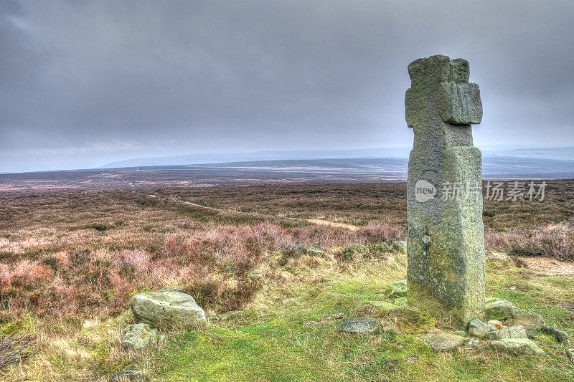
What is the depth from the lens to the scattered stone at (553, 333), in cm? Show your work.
Edge pixels: (540, 326), (568, 342)
Real size parallel to the image plane ≈ 42.4 cm
Size in pixels = √((568 − 540)² + (342 − 326)²) = 32 px
Focal length ≈ 320 px
Distance from the camera = focal length × real size / size in pixels = 320 × 42.4 / 32 = 424.0 cm
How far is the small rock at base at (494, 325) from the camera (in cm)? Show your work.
Edge pixels: (487, 322), (503, 327)
Real size parallel to the image plane ≈ 25.1 cm
Size in pixels = √((503 − 487)² + (327 − 322)²) = 17 px
Distance from the camera = focal length × real size / size in pixels = 320 × 25.1 / 17 = 472.5 cm
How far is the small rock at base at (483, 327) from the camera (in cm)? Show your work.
Edge pixels: (467, 328), (495, 329)
Real size parallel to the image plane ≈ 38.2 cm
Size in pixels = √((495 − 467)² + (329 − 328)²) = 28 px
Distance from the camera = focal length × real size / size in pixels = 320 × 38.2 / 28 = 436.6 cm
